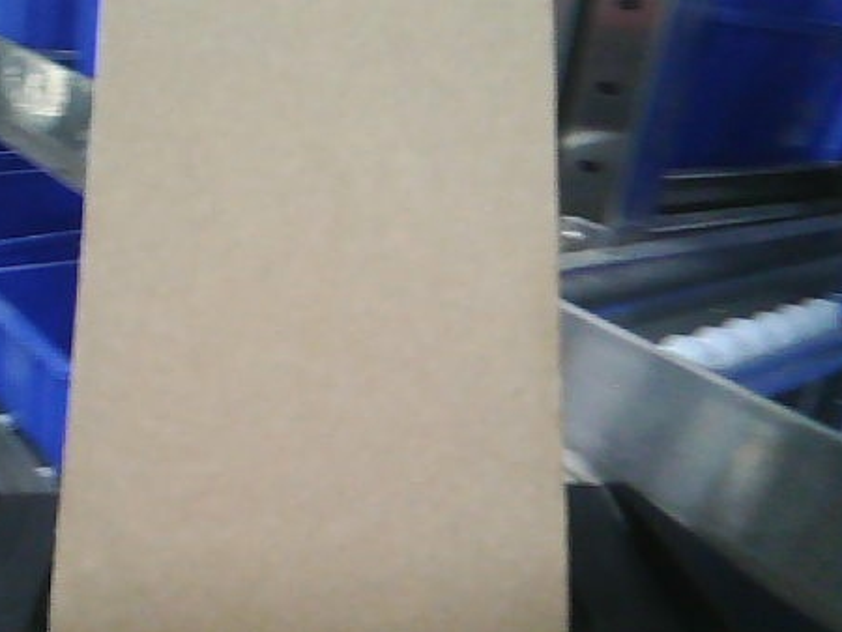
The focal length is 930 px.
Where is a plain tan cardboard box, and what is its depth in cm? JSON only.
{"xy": [313, 531], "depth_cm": 8.9}
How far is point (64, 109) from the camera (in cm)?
81.0
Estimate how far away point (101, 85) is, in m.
0.094
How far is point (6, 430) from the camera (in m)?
1.173
